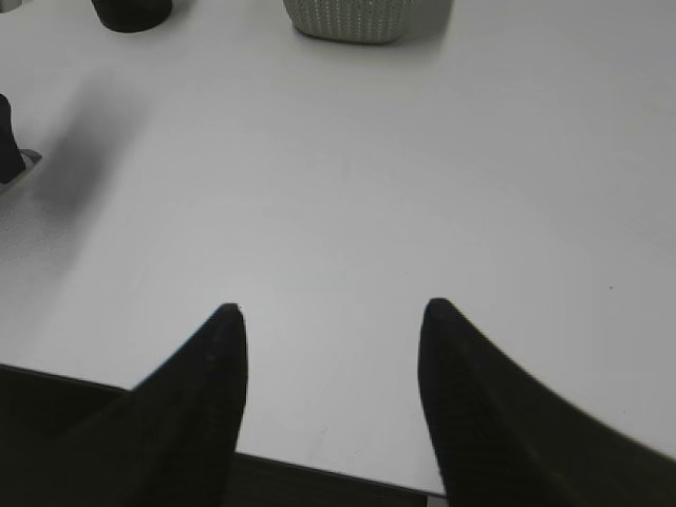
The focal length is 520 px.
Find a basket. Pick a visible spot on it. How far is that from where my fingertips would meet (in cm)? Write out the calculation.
Where the fingertips would meet: pixel (335, 342), depth ≈ 12.1 cm
Basket: pixel (362, 21), depth ≈ 48.7 cm
Ahead = object depth - fingertip depth = 48.7 - 12.1 = 36.6 cm
Right of the fingertips ≈ 2.2 cm
Down from the fingertips ≈ -22.4 cm
Total distance = sqrt(ahead^2 + right^2 + down^2) = sqrt(36.6^2 + 2.2^2 + (-22.4)^2) = 43.0 cm
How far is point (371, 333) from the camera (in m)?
0.36
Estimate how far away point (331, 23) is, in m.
0.50
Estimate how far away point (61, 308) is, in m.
0.37
